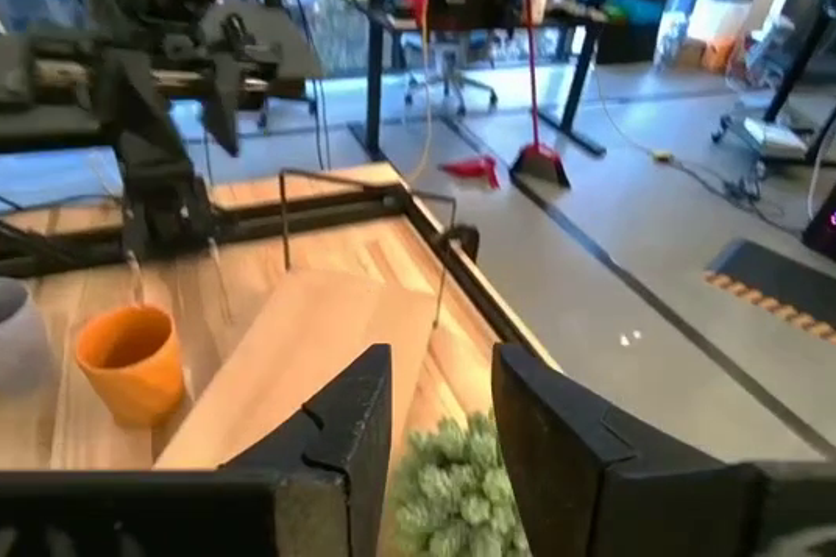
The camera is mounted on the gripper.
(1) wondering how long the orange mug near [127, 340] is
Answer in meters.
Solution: I'd guess 0.117m.
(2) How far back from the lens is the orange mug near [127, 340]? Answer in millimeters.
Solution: The orange mug near [127, 340] sits about 501mm away.
